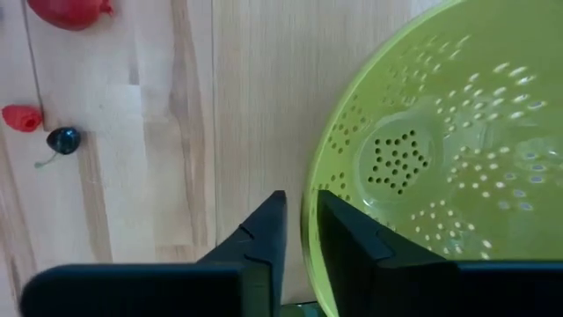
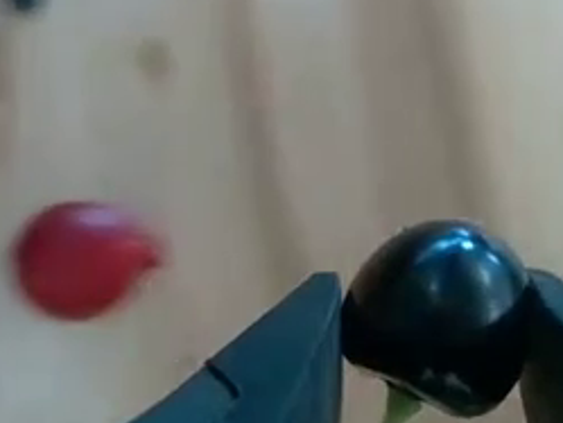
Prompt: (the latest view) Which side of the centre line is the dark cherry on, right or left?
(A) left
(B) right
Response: (B)

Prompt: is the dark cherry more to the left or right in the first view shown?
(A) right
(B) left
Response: (B)

